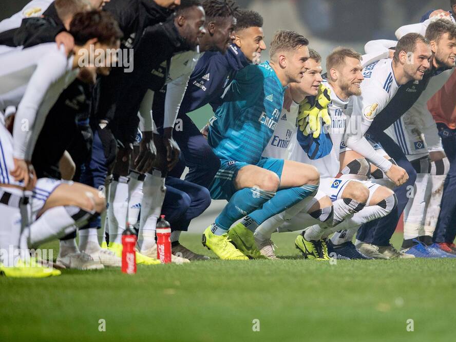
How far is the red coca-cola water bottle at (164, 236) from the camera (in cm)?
1395.3
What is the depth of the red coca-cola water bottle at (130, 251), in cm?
1177.3
